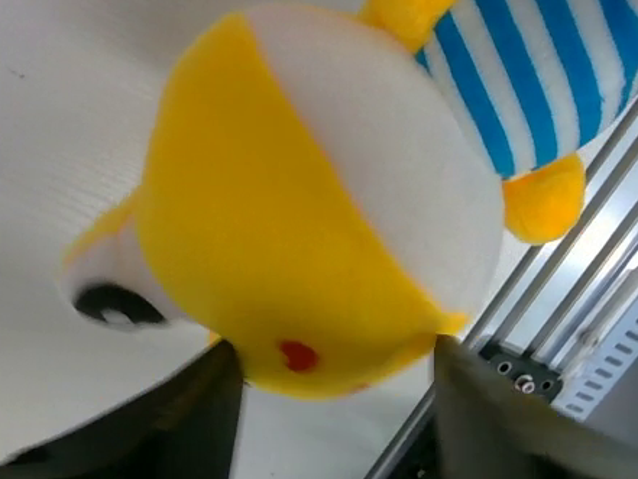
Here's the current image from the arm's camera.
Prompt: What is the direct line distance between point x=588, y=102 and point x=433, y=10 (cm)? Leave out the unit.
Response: 4.4

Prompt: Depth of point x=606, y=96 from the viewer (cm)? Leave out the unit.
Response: 13.6

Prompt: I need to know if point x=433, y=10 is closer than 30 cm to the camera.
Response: yes

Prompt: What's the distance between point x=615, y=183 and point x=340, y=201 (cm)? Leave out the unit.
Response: 26.6

